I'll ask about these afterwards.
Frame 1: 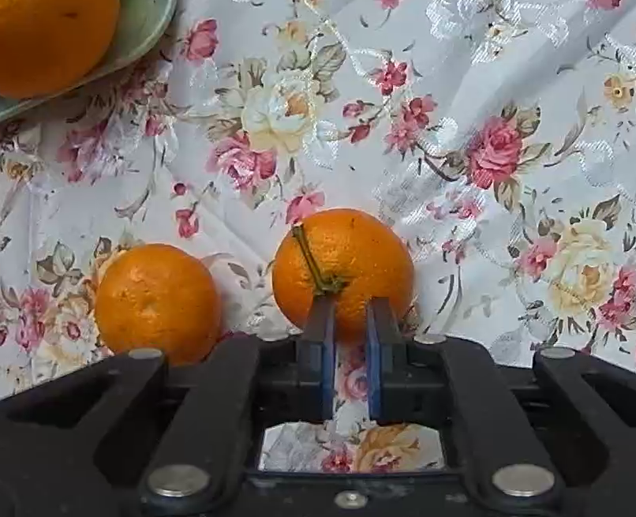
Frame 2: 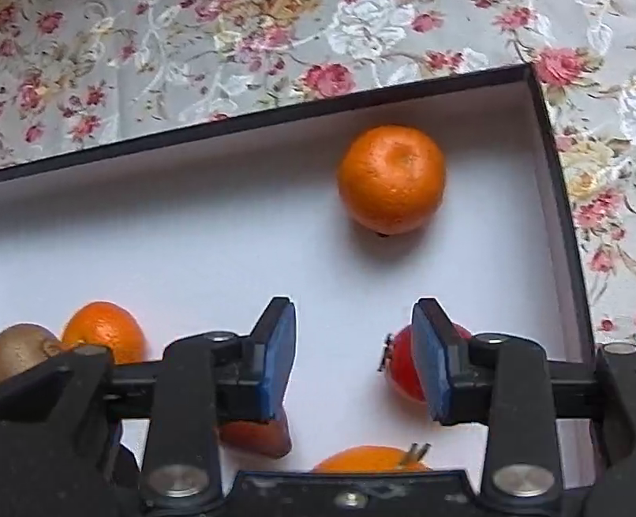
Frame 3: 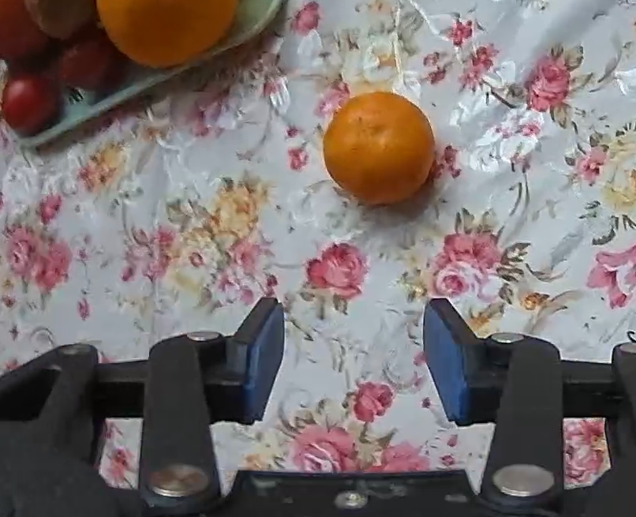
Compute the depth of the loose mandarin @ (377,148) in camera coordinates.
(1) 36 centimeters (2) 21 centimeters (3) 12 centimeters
2

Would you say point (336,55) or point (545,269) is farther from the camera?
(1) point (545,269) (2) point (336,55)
2

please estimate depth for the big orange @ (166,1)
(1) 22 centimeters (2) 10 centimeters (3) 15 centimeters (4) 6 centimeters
1

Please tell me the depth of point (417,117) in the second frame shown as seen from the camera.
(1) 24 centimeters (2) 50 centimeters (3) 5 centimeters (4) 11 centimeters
1

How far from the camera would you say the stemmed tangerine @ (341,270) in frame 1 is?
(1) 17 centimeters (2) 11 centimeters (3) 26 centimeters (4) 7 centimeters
1

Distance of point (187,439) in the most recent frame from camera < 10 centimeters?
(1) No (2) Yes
2

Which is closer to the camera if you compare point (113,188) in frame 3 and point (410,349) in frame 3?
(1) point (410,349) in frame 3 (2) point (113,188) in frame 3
1

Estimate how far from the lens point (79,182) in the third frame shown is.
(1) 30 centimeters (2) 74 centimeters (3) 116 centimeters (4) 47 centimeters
1

